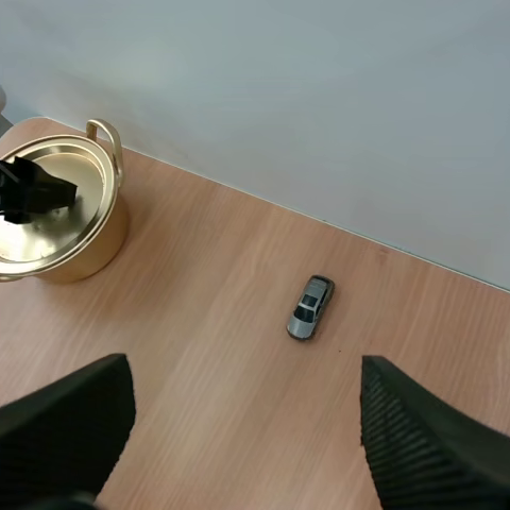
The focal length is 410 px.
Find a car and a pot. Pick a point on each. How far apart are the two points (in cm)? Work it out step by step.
Car: at (319, 289), depth ≈ 39.8 cm
Pot: at (67, 244), depth ≈ 40.0 cm
Difference across the image ≈ 24.9 cm
Depth difference = 40.0 - 39.8 = 0.2 cm
Distance = √(difference across the image² + depth difference²) = √(24.9² + 0.2²) = 24.9 cm
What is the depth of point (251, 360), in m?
0.400
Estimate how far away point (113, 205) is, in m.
0.414
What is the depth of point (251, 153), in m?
0.399
